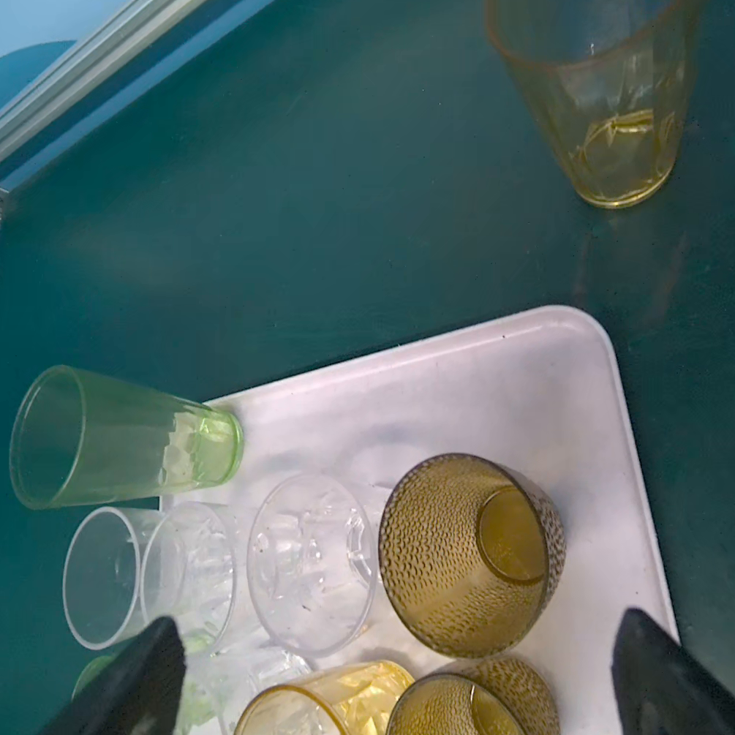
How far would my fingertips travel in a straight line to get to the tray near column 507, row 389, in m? around 0.23m
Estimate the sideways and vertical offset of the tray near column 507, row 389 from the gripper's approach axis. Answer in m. right 0.08m; down 0.06m
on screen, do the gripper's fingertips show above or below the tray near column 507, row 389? below
